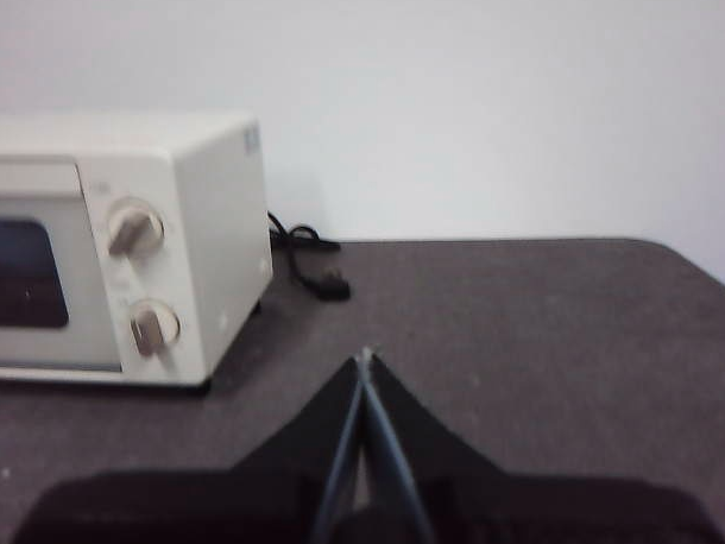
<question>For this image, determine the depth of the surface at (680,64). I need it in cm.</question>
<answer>around 67.9cm</answer>
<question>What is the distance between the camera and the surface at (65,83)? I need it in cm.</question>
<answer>around 71.5cm</answer>
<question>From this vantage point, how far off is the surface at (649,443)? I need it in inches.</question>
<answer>around 14.9in</answer>
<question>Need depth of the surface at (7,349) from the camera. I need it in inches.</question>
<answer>around 16.2in</answer>
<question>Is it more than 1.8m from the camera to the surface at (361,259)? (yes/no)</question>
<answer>no</answer>
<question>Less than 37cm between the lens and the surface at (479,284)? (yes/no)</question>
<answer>no</answer>
